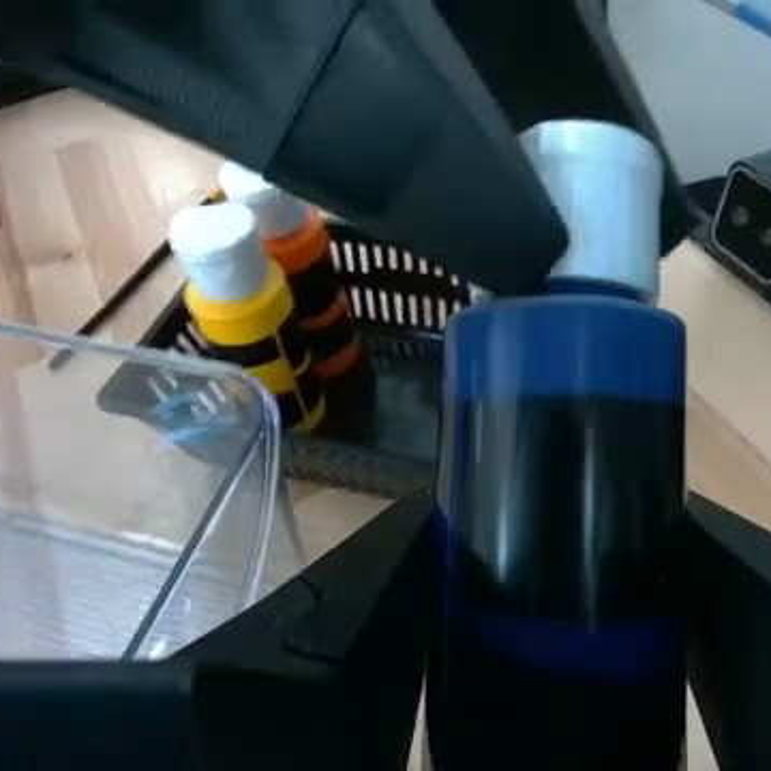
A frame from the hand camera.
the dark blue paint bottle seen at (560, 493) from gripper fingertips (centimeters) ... 2.9
